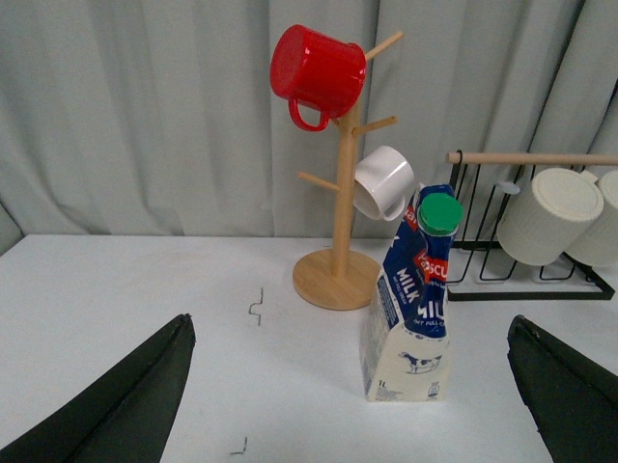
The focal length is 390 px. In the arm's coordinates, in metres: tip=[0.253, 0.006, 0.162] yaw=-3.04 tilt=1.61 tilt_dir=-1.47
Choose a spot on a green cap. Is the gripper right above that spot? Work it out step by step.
Green cap: pixel (440, 211)
Spot straight below the gripper: below the picture
Offset right in the picture: about 0.090 m
Offset up in the picture: about 0.180 m
Picture right, in the arm's axes = (cos(yaw), sin(yaw)) = (cos(-3.04), sin(-3.04)) = (-0.995, -0.101)
Picture up, in the arm's axes = (-sin(yaw), cos(yaw)) = (0.101, -0.995)
Move = offset right * picture right + offset up * picture up = 0.090 * (-0.995, -0.101) + 0.180 * (0.101, -0.995) = (-0.071, -0.188) m
Target = tip + move = (0.253, 0.006) + (-0.071, -0.188) = (0.182, -0.182) m
Distance to move = sqrt((-0.071)^2 + (-0.188)^2) = 0.201 m
Lined up (within 0.02 m)? 0.201 >= 0.02, so no
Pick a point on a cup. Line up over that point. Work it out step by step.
Cup: pixel (316, 69)
Spot straight below the gripper: below the picture
Offset right in the picture: about -0.003 m
Offset up in the picture: about 0.303 m
Picture right, in the arm's axes = (cos(yaw), sin(yaw)) = (cos(-3.04), sin(-3.04)) = (-0.995, -0.101)
Picture up, in the arm's axes = (-sin(yaw), cos(yaw)) = (0.101, -0.995)
Move = offset right * picture right + offset up * picture up = -0.003 * (-0.995, -0.101) + 0.303 * (0.101, -0.995) = (0.034, -0.301) m
Target = tip + move = (0.253, 0.006) + (0.034, -0.301) = (0.287, -0.295) m
Distance to move = sqrt(0.034^2 + (-0.301)^2) = 0.303 m
Lined up already (within 0.02 m)? 0.303 >= 0.02, so no
